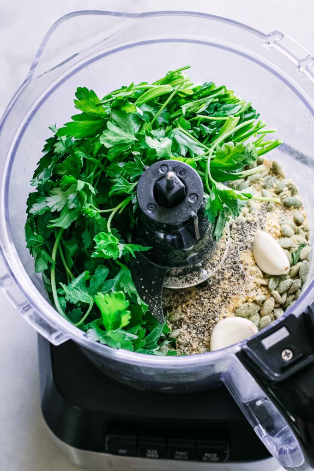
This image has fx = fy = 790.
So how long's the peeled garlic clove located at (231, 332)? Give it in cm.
About 3.2 centimetres.
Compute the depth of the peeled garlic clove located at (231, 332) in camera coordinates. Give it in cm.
Roughly 55.8 centimetres.
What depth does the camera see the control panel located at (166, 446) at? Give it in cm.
Approximately 57.1 centimetres.
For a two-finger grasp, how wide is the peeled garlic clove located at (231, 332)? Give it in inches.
About 0.7 inches across.
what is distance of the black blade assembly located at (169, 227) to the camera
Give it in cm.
Around 52.4 centimetres.
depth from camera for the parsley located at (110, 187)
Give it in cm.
It's 55.8 centimetres away.
